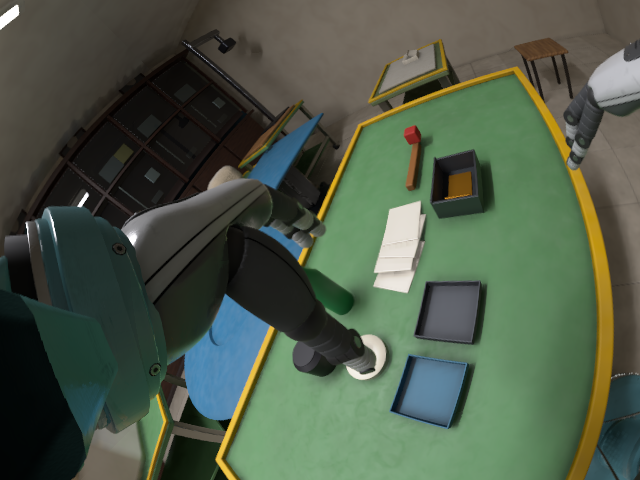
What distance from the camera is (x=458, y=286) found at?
361 mm

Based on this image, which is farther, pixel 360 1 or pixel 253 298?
pixel 360 1

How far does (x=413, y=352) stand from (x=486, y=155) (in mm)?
460

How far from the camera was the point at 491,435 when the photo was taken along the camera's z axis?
0.191 m

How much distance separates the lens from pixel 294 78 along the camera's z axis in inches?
138.50

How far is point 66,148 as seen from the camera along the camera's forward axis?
6.812 ft

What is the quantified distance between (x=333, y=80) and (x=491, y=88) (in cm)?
351.5

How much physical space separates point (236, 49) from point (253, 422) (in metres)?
4.856

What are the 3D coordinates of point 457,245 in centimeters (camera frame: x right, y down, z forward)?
(25.7, 1.0, 40.6)

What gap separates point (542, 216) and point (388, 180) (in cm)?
43.1

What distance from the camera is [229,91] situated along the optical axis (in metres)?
4.119

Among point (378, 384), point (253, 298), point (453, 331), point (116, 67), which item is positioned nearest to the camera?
point (253, 298)

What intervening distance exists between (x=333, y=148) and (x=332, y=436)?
11.532 feet

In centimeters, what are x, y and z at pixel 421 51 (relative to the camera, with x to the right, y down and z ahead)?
(80.6, -149.7, 140.5)

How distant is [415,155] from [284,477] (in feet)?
2.755

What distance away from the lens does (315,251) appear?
28.01 inches

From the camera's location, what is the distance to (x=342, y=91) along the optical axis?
3.487 meters

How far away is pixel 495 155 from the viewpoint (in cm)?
43.3

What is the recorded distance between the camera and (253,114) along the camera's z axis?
179.02 inches

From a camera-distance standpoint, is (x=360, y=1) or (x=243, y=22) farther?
(x=243, y=22)

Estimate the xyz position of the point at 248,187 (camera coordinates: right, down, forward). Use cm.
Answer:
(-3.4, -2.5, 11.2)

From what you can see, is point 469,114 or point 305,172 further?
point 305,172

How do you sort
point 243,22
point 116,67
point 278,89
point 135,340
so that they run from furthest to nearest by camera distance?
point 278,89, point 243,22, point 116,67, point 135,340
